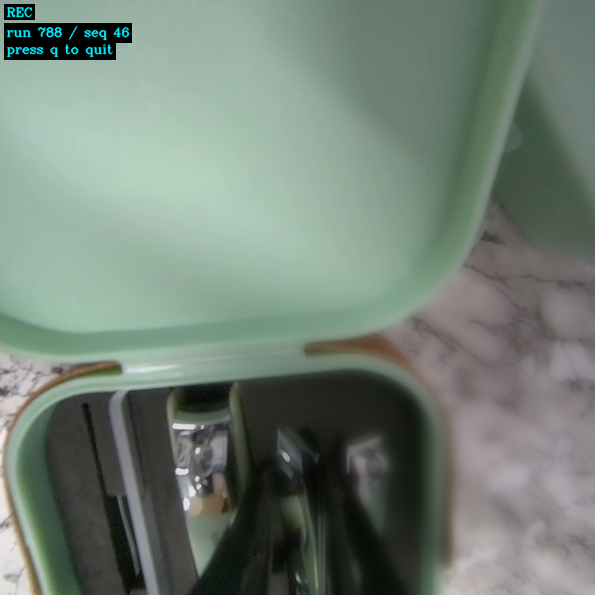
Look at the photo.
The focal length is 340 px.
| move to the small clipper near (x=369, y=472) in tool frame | Right by 2 cm; up by 1 cm; back by 0 cm |
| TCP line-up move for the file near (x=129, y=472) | Left by 4 cm; up by 1 cm |
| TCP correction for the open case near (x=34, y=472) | Left by 7 cm; up by 1 cm |
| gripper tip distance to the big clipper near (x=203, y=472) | 3 cm |
